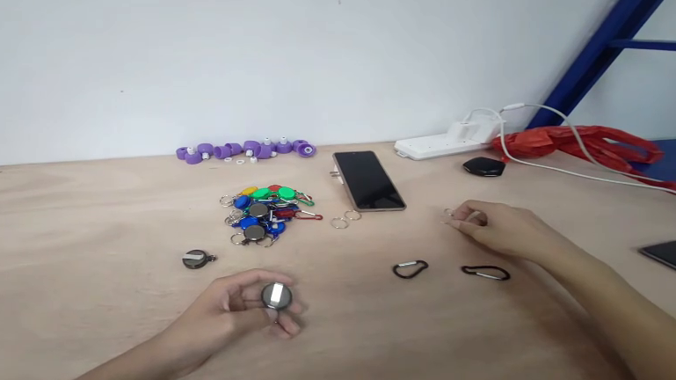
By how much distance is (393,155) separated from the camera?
2.166 ft

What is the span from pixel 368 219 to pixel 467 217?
0.440 feet

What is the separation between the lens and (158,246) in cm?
34.6

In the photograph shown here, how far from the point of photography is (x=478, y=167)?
630mm

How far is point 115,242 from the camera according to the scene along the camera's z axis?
1.091ft

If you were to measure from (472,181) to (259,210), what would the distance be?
39.1 centimetres

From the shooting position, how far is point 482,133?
69.2 centimetres

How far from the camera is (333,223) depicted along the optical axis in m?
0.45

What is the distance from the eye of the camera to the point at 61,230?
0.32 meters

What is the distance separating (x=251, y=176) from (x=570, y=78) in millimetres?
697

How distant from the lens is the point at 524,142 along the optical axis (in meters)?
0.60

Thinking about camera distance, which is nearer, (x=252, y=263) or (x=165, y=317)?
(x=165, y=317)

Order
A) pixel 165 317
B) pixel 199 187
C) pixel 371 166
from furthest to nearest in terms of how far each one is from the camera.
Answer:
pixel 371 166 → pixel 199 187 → pixel 165 317

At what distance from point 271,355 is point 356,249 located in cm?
18.7

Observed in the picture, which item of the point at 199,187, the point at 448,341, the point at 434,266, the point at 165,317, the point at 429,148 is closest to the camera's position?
the point at 165,317

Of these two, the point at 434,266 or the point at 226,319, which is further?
the point at 434,266

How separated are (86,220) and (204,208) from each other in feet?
0.65

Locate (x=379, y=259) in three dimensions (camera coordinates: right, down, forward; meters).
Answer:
(0.044, 0.115, 0.401)

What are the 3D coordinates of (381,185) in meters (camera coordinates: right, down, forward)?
(0.066, -0.012, 0.517)

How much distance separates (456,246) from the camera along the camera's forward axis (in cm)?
44.5

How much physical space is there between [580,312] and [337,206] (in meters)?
0.27

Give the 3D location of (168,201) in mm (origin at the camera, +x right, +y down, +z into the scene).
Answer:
(-289, 32, 418)
